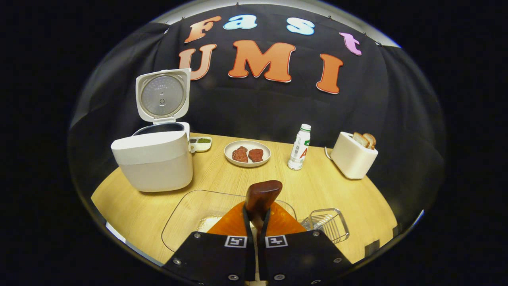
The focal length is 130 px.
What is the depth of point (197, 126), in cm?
81.8
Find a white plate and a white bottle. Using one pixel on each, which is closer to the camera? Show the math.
White plate: at (251, 145), depth ≈ 64.1 cm
White bottle: at (299, 152), depth ≈ 45.0 cm
Depths: 45.0 < 64.1
Closer: white bottle
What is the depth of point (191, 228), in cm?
21.3
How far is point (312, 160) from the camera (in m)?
0.559
